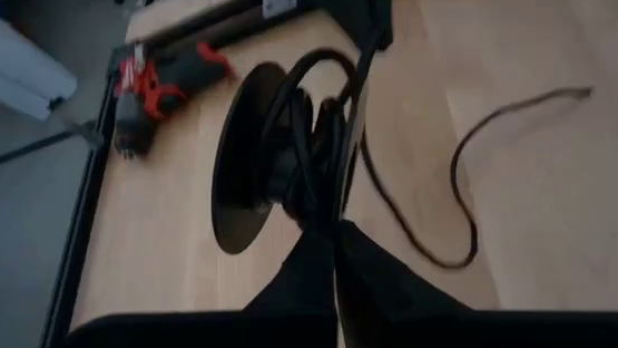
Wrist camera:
Q: The spot at pixel <67, 113> closer than 1 m to the lens?
(A) No (B) Yes
A: (A) No
Q: So which is further, the spot at pixel <77, 156> or the spot at pixel <567, 30>?
(A) the spot at pixel <77, 156> (B) the spot at pixel <567, 30>
A: (A) the spot at pixel <77, 156>
Q: Work out how far the spot at pixel <567, 30> is from the spot at pixel <95, 8>.
(A) 1.81 m (B) 4.99 m (C) 3.01 m
A: (C) 3.01 m
Q: how far away is the spot at pixel <9, 228> from the camera in this shot
(A) 1.91 m (B) 1.34 m (C) 0.93 m
A: (A) 1.91 m
Q: Distance from the spot at pixel <9, 228> to the spot at pixel <381, 127>?
(A) 0.57 m (B) 1.45 m (C) 0.91 m (D) 2.32 m
A: (D) 2.32 m
Q: How far is the spot at pixel <381, 127> from where the picture was taken?
(A) 0.23 m (B) 0.37 m (C) 0.14 m
A: (B) 0.37 m
Q: Okay, how far behind the spot at pixel <381, 125> does the spot at pixel <95, 8> sit?
(A) 2.16 m (B) 7.17 m (C) 3.94 m (D) 13.06 m
A: (A) 2.16 m
Q: distance from the spot at pixel <381, 125> to the spot at pixel <67, 113>?
(A) 2.34 m (B) 1.45 m (C) 6.11 m (D) 3.78 m
A: (A) 2.34 m
